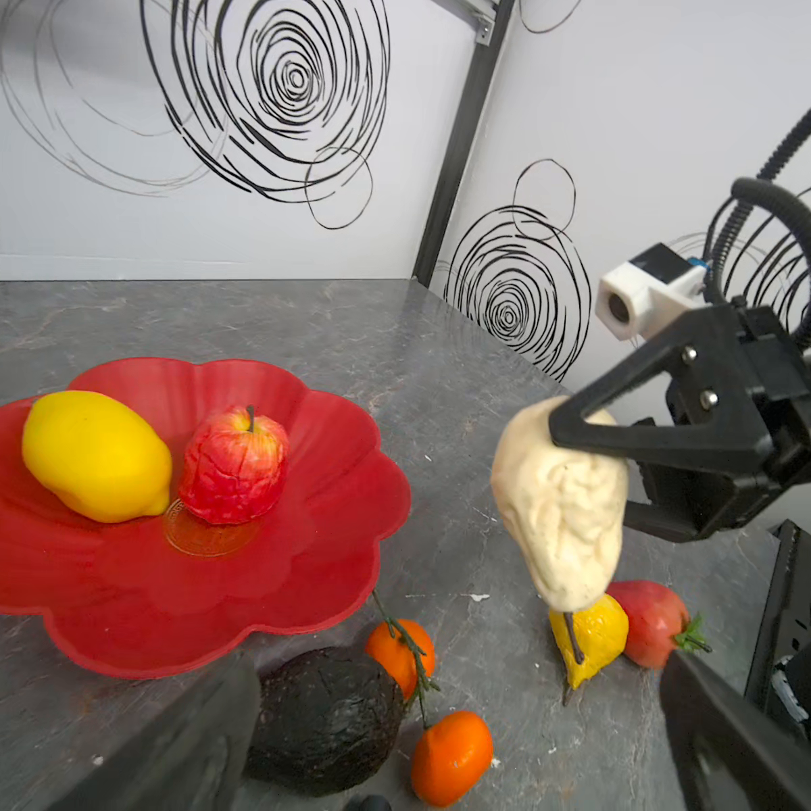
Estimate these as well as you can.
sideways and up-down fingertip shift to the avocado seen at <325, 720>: left by 0.06 metres; down by 0.12 metres
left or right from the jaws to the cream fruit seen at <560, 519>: right
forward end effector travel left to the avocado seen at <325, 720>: 0.06 metres
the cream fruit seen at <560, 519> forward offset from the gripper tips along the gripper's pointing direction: 0.09 metres
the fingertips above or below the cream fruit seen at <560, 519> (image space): below
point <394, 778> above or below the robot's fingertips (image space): below
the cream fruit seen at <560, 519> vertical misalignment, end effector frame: down by 0.04 metres
